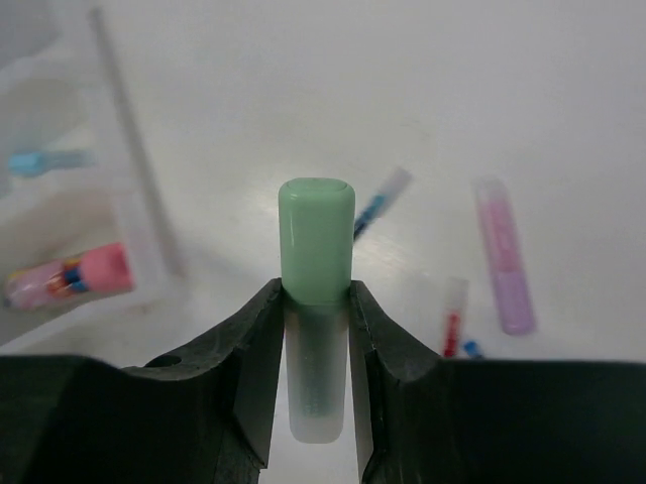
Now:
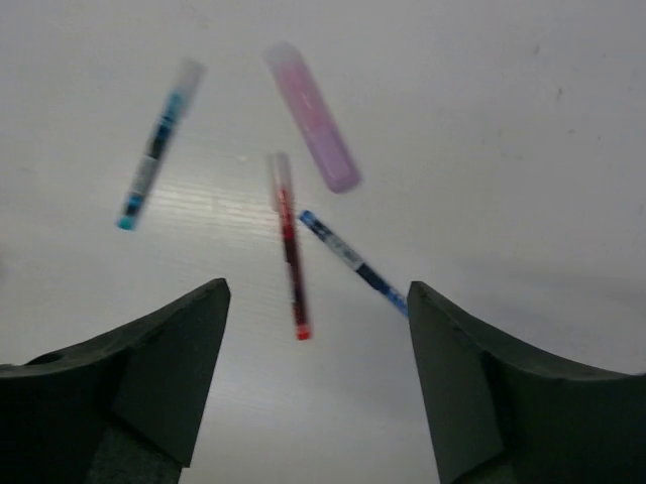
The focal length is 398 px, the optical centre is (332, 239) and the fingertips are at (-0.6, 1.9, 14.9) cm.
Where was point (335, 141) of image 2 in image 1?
[520, 286]
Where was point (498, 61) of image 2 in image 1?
out of view
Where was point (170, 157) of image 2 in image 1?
[357, 249]
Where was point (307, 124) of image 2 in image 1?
[498, 263]
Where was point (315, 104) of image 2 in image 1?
[511, 247]
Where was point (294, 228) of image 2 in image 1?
[454, 354]
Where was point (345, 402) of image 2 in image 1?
out of view
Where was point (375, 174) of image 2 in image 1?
[552, 330]
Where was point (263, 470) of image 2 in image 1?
out of view
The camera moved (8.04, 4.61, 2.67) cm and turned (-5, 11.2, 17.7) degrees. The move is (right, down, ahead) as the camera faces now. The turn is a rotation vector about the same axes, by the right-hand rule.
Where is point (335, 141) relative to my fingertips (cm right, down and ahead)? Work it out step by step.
Match in image 1: (520, 286)
Lens distortion: small
With the camera's turn undone = (520, 286) rotated by (5, -11.2, -17.7) degrees = (433, 206)
Shift in x = 433 - 335 = 98 px
Pixels from centre = 433 - 332 = 101 px
Depth = (focal length · move right - pixels from centre · move ahead) / shift = (398 · 8.04 - 101 · 2.67) / 98 = (3199.92 - 269.67) / 98 = 2930.25 / 98 = 29.9 cm
Right of the camera = (x - centre x) · depth / focal length = (335 - 332) · 29.9 / 398 = 0.2 cm
Down from the camera = (y - centre y) · depth / focal length = (141 - 239) · 29.9 / 398 = -7.4 cm
From the fingertips = (right, down, depth) - fingertips = (0.2, -7.4, 29.9) - (-0.6, 1.9, 14.9) = (0.8, -9.3, 15.0) cm
If I closed now, would that point be between the fingertips? no
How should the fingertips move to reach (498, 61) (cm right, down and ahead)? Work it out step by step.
Match in image 1: out of view, so can't triangulate
Depth by eye ≈ 29.1 cm
Right of the camera ≈ 12.3 cm
Down from the camera ≈ -13.2 cm
From the fingertips = (right, down, depth) - fingertips = (12.3, -13.2, 29.1) - (-0.6, 1.9, 14.9) = (12.9, -15.1, 14.2) cm
If I closed now, would that point be between the fingertips? no
